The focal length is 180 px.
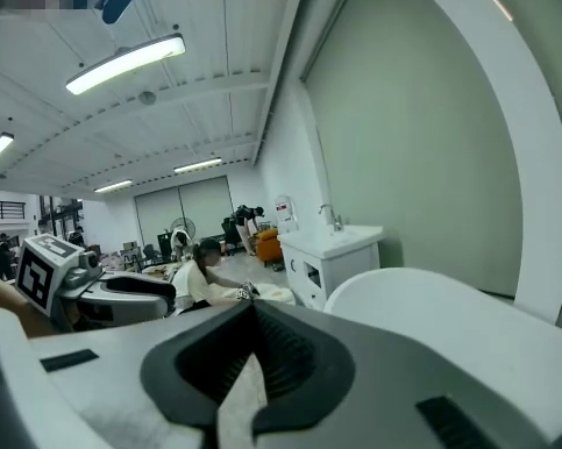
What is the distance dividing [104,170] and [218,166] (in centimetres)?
273.7

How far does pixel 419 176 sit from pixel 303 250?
0.879 metres

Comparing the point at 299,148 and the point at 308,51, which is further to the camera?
the point at 299,148

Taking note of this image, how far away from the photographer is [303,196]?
2.252 meters

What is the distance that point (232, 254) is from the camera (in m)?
4.800

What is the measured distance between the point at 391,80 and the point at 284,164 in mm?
1967

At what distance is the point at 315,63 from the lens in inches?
52.67

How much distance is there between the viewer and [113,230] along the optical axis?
358.2 cm

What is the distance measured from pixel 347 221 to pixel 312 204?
48.4 cm

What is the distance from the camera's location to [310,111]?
1684mm

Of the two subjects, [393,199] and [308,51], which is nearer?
[393,199]

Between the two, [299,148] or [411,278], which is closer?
[411,278]

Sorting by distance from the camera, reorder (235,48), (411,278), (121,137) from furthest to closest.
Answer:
(121,137) → (235,48) → (411,278)

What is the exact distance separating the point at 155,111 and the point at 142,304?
2.785 meters

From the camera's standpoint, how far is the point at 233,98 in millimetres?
2092

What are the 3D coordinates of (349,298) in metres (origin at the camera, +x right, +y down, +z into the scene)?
(0.308, 0.329, 0.745)

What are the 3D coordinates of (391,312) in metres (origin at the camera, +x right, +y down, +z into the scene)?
(0.541, 0.430, 0.756)

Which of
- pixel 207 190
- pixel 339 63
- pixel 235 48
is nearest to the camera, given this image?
pixel 339 63

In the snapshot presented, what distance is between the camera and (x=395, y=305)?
76.3cm

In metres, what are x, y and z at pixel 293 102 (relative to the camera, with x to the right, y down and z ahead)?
(0.176, -1.377, 1.730)

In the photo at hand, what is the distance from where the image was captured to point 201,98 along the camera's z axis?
187.7 centimetres

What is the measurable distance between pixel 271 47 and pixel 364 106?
129.0cm

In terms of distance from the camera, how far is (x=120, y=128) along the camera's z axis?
173.4cm
